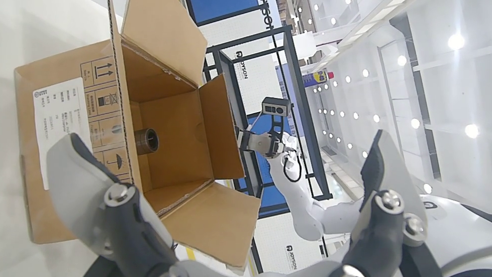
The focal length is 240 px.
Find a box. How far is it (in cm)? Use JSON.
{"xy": [54, 116], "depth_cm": 29.3}
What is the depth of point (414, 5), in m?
4.56
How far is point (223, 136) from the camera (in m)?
0.55
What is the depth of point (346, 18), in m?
5.58
